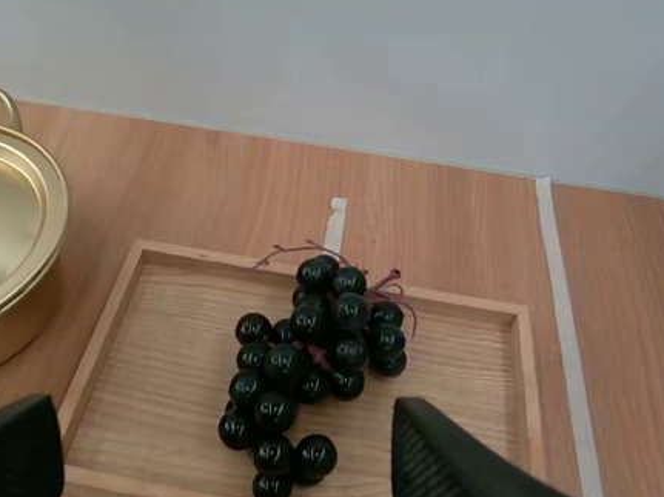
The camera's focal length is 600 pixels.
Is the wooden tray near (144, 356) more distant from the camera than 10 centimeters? yes
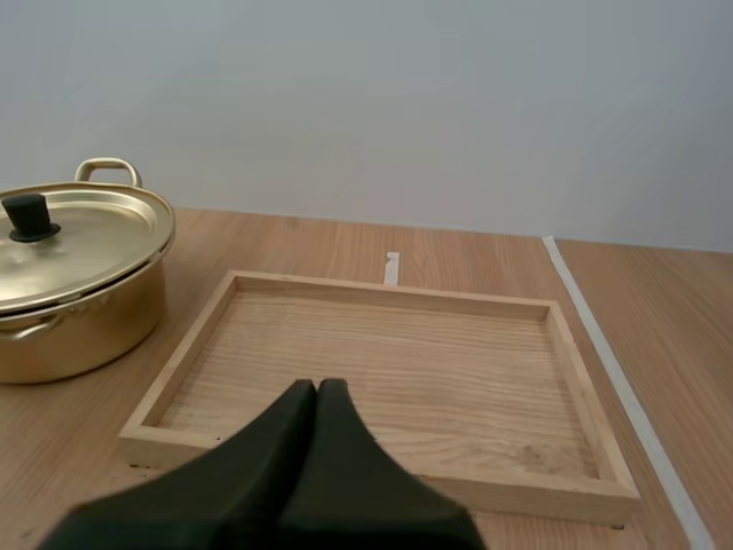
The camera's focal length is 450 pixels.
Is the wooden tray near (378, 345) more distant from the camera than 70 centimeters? no
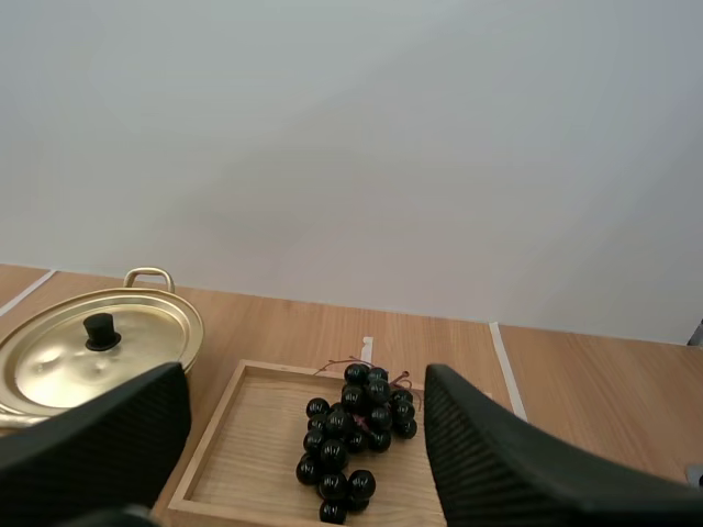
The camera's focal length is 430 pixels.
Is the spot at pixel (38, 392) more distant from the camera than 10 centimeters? yes
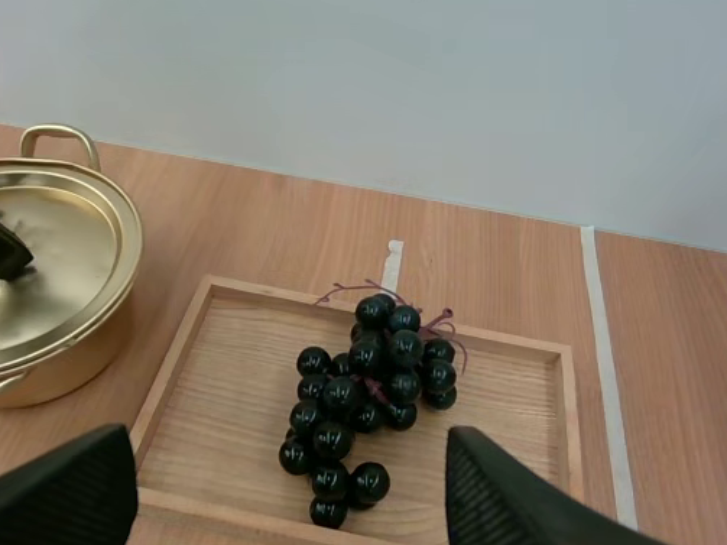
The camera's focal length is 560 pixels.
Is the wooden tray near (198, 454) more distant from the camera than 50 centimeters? no
